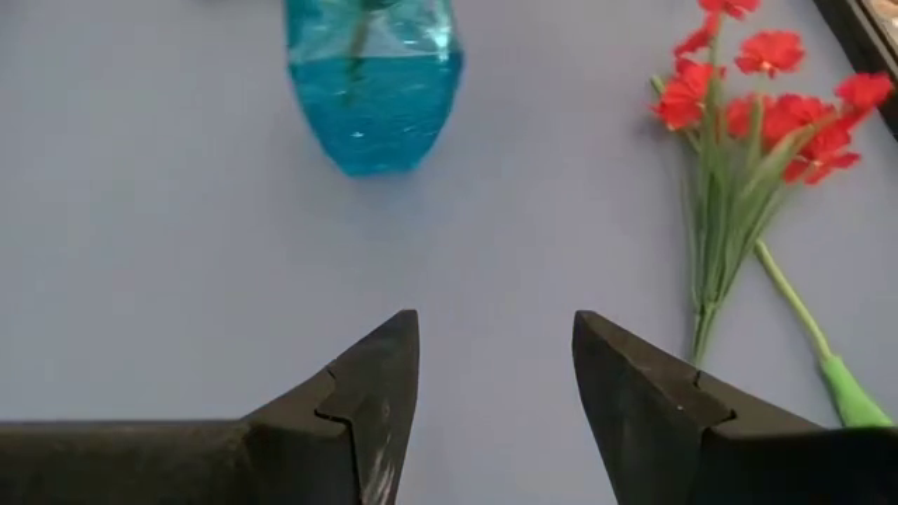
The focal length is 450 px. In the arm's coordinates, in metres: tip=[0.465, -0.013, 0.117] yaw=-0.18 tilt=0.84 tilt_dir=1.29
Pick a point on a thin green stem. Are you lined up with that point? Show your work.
Thin green stem: at (818, 338)
Spot straight below the gripper: (451, 404)
Offset right in the picture ≈ 0.199 m
Offset up in the picture ≈ 0.037 m
Picture right, in the arm's axes = (cos(yaw), sin(yaw)) = (cos(-0.18), sin(-0.18)) = (0.984, -0.179)
Picture up, in the arm's axes = (-sin(yaw), cos(yaw)) = (0.179, 0.984)
Move = offset right × picture right + offset up × picture up = 0.199 × (0.984, -0.179) + 0.037 × (0.179, 0.984) = (0.202, 0.001) m
Target = tip + move = (0.465, -0.013) + (0.202, 0.001) = (0.667, -0.012) m
Distance to move = √(0.202² + 0.001²) = 0.202 m
Lined up (within 0.02 m)? 0.202 ≥ 0.02, so no
